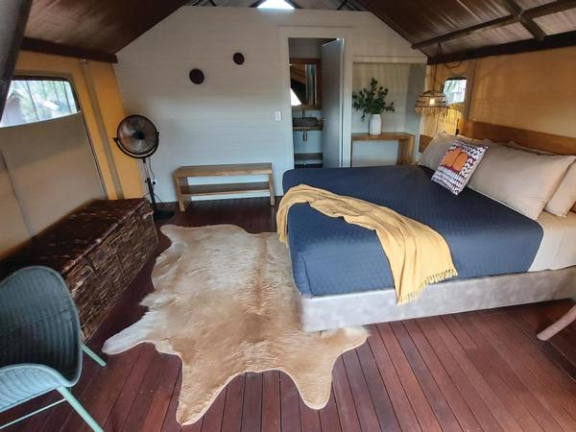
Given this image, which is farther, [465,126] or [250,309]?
[465,126]

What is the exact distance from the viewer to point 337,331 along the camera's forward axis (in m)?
2.01

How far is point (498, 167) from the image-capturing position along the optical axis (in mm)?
2219

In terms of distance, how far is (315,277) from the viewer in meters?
1.79

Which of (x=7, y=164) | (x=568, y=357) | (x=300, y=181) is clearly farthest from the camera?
(x=300, y=181)

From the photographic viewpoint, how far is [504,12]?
87.8 inches

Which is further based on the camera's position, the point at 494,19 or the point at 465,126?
the point at 465,126

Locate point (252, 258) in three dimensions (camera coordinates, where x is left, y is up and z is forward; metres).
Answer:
(0.29, -0.38, 2.90)

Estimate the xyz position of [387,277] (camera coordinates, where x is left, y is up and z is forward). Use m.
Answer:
(-0.58, -0.36, 1.80)

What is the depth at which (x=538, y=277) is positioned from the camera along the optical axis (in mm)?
1892

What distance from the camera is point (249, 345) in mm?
1966

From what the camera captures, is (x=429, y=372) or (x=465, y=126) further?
(x=465, y=126)

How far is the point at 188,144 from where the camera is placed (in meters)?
4.26

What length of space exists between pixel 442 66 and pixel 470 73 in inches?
26.7

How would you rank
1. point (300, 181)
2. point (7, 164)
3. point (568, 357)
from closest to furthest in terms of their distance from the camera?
1. point (568, 357)
2. point (7, 164)
3. point (300, 181)

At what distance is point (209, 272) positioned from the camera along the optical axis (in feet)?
8.98

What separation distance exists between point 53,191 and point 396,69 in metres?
4.41

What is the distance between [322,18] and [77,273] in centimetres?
358

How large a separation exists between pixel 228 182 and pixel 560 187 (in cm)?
365

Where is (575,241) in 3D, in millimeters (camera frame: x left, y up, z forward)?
(-1836, -163, 1856)

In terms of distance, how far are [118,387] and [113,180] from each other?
2.39 meters

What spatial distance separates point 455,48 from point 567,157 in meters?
2.00

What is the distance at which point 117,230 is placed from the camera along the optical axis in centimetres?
258
